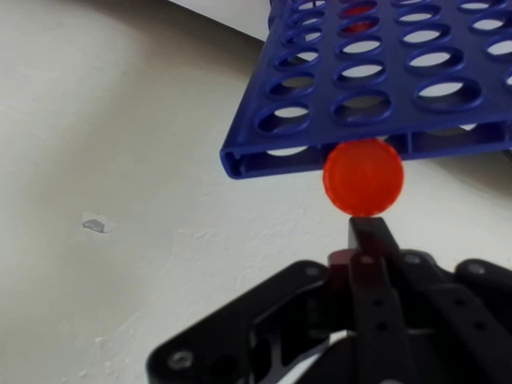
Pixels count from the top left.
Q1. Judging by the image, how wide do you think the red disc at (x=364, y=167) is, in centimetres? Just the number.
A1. 3.0

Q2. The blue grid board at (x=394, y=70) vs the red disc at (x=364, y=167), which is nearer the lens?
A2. red disc

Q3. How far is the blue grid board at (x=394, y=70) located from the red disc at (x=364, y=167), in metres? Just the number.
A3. 0.062

